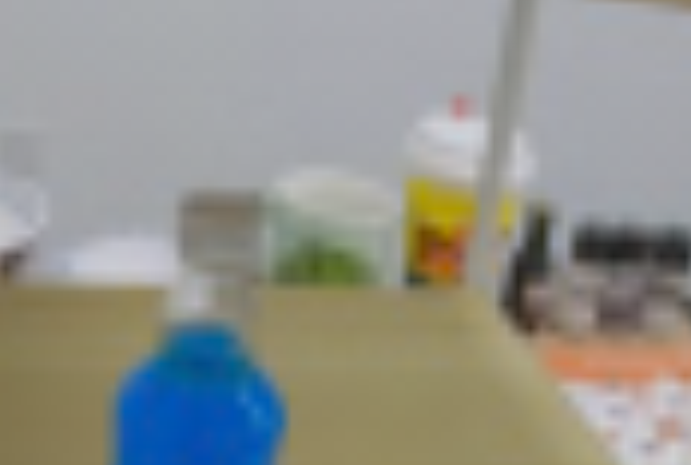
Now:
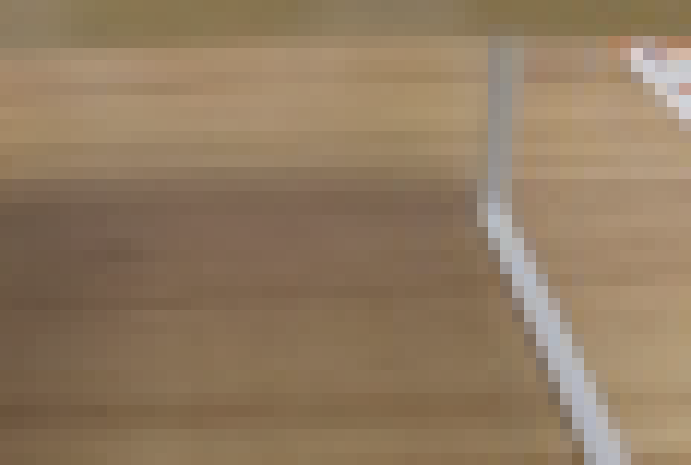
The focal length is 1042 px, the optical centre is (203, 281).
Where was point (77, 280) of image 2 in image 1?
out of view
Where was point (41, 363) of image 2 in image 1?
out of view
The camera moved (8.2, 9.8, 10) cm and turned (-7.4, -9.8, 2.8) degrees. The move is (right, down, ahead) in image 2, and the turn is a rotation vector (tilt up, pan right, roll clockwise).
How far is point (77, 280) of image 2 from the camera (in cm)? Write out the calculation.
In image 1: out of view, so can't triangulate
Estimated depth: about 37.1 cm
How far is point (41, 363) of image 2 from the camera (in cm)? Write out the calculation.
In image 1: out of view, so can't triangulate
Estimated depth: about 33.1 cm
